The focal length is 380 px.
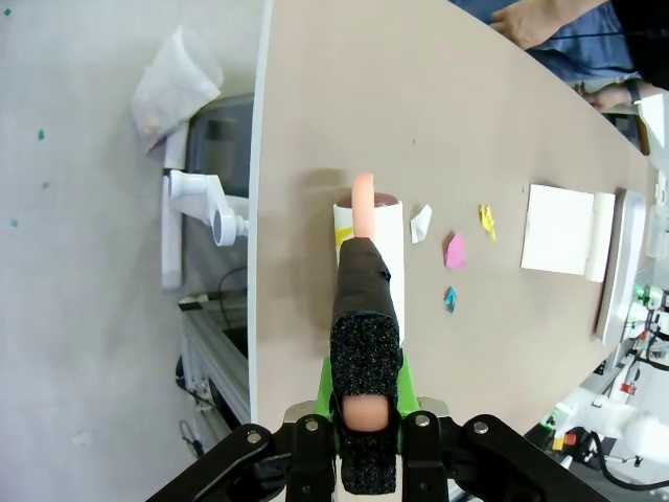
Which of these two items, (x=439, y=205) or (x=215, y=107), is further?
(x=215, y=107)

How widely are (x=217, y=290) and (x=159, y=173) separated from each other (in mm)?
381

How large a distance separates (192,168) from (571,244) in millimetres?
873

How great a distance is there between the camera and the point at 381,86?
264mm

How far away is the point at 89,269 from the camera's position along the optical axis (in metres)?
0.869

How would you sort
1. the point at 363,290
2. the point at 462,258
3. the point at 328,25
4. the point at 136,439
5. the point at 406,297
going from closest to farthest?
1. the point at 363,290
2. the point at 328,25
3. the point at 406,297
4. the point at 462,258
5. the point at 136,439

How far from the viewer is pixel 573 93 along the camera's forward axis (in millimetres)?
461

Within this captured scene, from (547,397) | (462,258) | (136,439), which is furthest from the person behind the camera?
(136,439)

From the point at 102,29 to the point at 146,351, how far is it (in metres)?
0.919

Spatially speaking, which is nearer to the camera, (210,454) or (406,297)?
(210,454)

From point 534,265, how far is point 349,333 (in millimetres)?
394

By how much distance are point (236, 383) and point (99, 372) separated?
24.26 inches

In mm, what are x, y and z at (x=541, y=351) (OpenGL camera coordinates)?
(328, -151, -530)

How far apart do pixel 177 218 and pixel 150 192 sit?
0.338 feet

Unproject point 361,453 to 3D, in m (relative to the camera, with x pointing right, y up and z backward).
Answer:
(0.008, -0.059, -0.104)

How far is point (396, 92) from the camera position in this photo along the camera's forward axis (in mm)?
273

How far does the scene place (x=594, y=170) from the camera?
1.799 feet

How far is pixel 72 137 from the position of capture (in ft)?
2.547

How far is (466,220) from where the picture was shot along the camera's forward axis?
0.347 m

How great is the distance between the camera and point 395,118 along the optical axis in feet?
0.910

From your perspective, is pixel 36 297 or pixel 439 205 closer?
pixel 439 205

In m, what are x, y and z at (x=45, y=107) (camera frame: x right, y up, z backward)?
(-0.737, 0.381, -0.711)

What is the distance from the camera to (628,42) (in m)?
0.426
